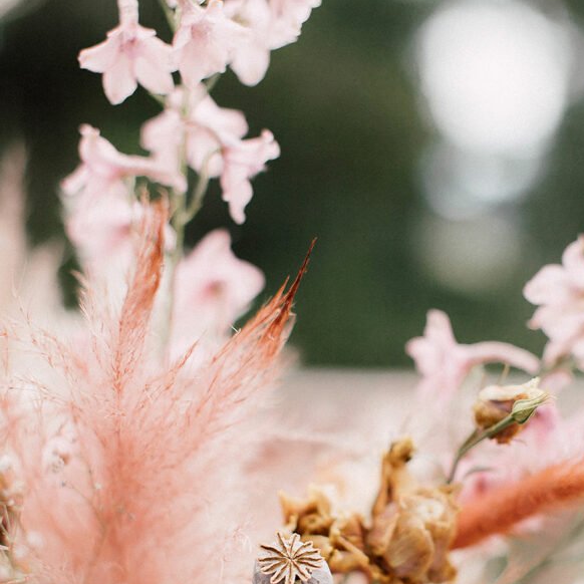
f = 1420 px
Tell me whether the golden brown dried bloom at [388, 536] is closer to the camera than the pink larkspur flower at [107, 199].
Yep
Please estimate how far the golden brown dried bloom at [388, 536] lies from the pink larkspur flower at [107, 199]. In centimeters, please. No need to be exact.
19 cm
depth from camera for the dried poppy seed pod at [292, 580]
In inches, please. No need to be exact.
17 in
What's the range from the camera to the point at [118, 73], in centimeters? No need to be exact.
50 cm
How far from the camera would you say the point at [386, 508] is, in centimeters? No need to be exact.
50 cm
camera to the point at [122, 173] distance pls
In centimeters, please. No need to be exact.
56 cm
